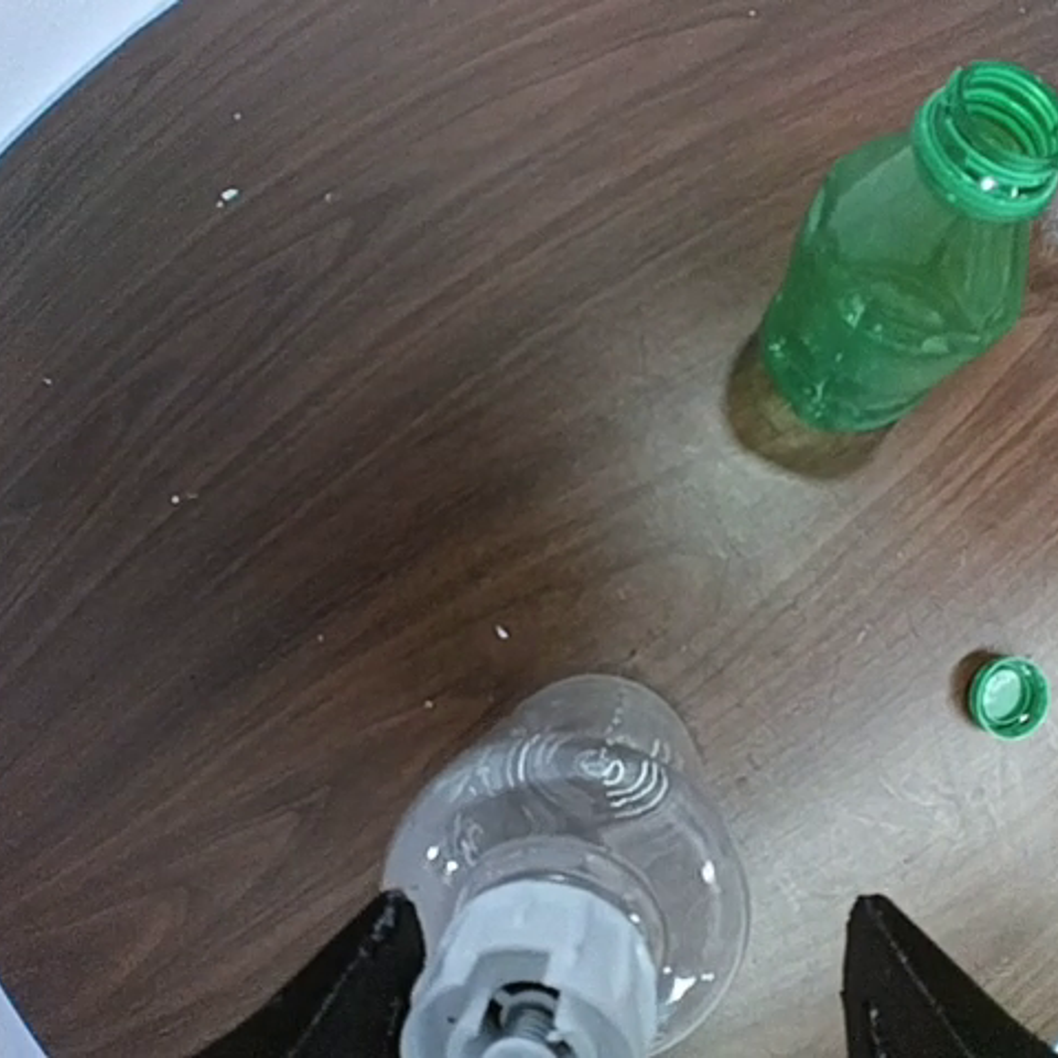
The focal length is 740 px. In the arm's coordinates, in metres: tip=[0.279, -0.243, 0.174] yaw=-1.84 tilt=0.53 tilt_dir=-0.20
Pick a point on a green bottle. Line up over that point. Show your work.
Green bottle: at (907, 274)
Where the gripper would land: (634, 936)
Error right in the image ≈ 0.058 m
Error up in the image ≈ 0.119 m
Image right, in the arm's axes = (cos(yaw), sin(yaw)) = (cos(-1.84), sin(-1.84)) = (-0.266, -0.964)
Image up, in the arm's axes = (-sin(yaw), cos(yaw)) = (0.964, -0.266)
Move = error right × image right + error up × image up = 0.058 × (-0.266, -0.964) + 0.119 × (0.964, -0.266) = (0.099, -0.088) m
Target = tip + move = (0.279, -0.243) + (0.099, -0.088) = (0.378, -0.331) m
Length of the move = √(0.099² + (-0.088)²) = 0.132 m
Lined up to begin with (within 0.02 m)? 0.132 ≥ 0.02, so no
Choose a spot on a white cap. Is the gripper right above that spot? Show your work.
White cap: at (541, 970)
Where the gripper would land: (634, 936)
Error right in the image ≈ -0.011 m
Error up in the image ≈ 0.000 m
Image right, in the arm's axes = (cos(yaw), sin(yaw)) = (cos(-1.84), sin(-1.84)) = (-0.266, -0.964)
Image up, in the arm's axes = (-sin(yaw), cos(yaw)) = (0.964, -0.266)
Move = error right × image right + error up × image up = -0.011 × (-0.266, -0.964) + 0.000 × (0.964, -0.266) = (0.003, 0.011) m
Target = tip + move = (0.279, -0.243) + (0.003, 0.011) = (0.282, -0.232) m
Length of the move = √(0.003² + 0.011²) = 0.011 m
Lined up (within 0.02 m)? 0.011 < 0.02, so yes
